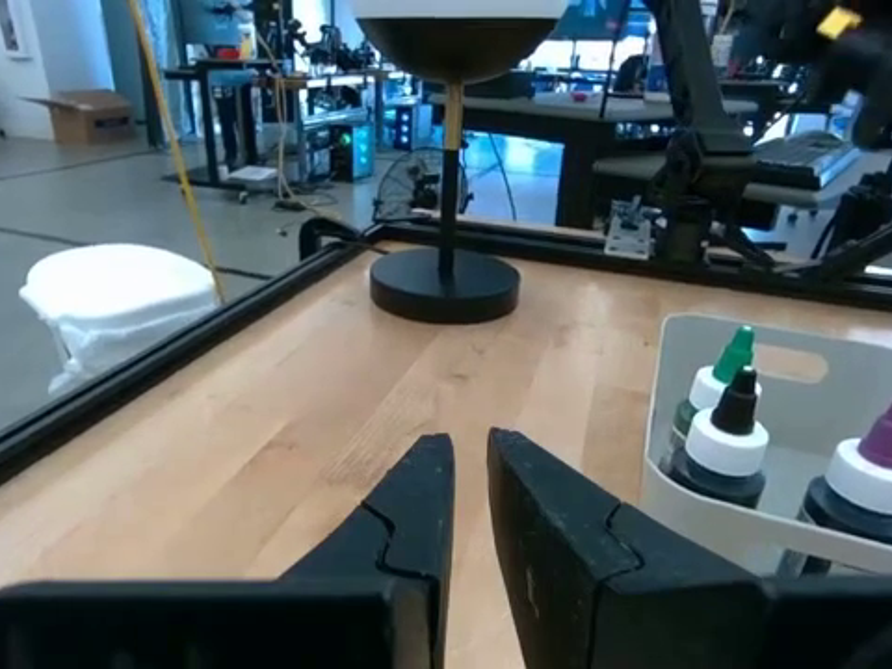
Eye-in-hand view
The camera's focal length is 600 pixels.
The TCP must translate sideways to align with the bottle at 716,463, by 11 cm to the right.
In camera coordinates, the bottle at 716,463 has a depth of 23 cm.
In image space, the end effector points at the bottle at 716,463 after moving down.
